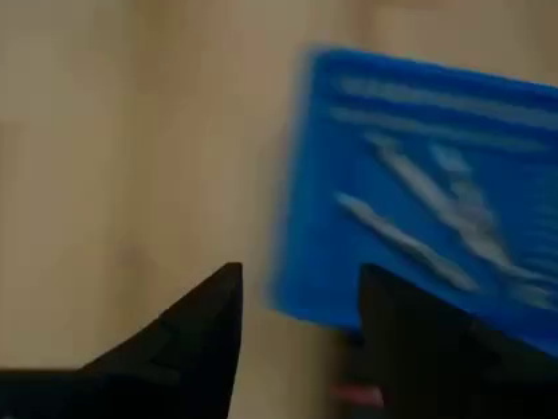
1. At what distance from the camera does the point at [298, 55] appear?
About 24.5 cm from the camera.
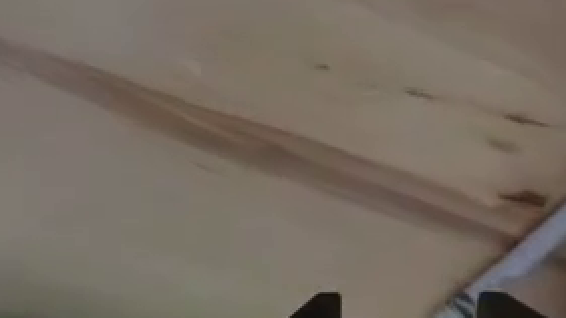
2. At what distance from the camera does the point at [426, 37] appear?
About 18.3 cm from the camera.
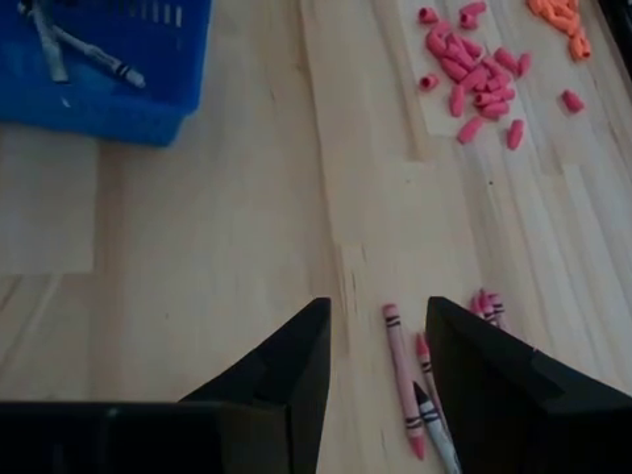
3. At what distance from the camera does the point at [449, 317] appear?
About 8.9 cm from the camera.
